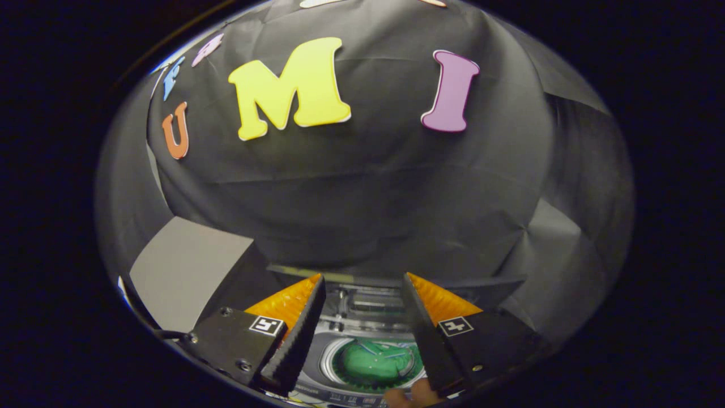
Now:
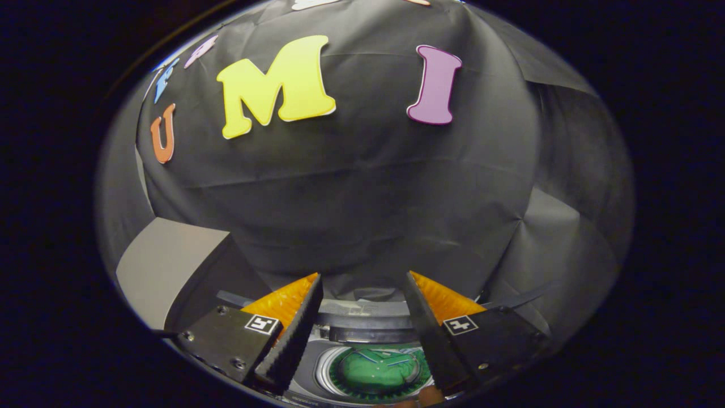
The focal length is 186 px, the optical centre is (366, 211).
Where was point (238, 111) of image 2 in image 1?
[253, 114]
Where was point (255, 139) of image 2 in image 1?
[271, 141]
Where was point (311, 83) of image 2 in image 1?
[326, 88]
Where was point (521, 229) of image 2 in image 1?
[523, 239]
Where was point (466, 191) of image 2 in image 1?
[474, 197]
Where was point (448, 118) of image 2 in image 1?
[462, 125]
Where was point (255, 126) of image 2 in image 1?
[271, 129]
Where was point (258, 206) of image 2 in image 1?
[274, 203]
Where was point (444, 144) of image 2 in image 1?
[457, 151]
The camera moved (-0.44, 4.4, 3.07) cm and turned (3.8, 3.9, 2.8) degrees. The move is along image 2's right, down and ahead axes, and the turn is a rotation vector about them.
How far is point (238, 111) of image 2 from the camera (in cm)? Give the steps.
Match in image 1: (253, 114)
Lens distortion: too large to triangulate
Depth by eye ≈ 35.4 cm
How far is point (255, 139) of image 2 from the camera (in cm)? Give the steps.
Match in image 1: (271, 141)
Lens distortion: too large to triangulate
Depth by eye ≈ 42.7 cm
